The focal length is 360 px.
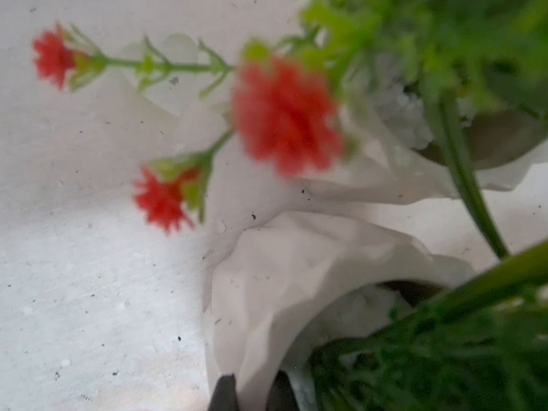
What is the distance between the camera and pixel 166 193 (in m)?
0.159

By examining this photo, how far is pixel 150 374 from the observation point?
0.160 meters

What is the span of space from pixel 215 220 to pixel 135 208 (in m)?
0.035

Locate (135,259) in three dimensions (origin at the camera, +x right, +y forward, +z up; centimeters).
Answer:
(-6.1, 15.7, -2.2)

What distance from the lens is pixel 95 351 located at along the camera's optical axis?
0.155m

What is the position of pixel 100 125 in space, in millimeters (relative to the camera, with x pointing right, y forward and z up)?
(-75, 151, 32)

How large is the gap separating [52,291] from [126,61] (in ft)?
0.319

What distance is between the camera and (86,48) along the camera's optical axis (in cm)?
14.9

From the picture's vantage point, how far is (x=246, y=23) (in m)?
0.163

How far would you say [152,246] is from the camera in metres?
0.158

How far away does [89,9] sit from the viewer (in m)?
0.148

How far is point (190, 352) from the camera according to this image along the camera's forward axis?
0.538ft

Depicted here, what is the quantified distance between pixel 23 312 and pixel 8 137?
0.068 m

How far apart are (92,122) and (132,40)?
0.038 metres

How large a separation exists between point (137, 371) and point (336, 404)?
0.107 m

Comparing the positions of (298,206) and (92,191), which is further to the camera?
(298,206)

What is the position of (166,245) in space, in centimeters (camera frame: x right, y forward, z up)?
(-4.8, 16.0, -1.7)

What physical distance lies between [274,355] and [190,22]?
0.448 feet

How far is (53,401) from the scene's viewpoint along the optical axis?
152mm
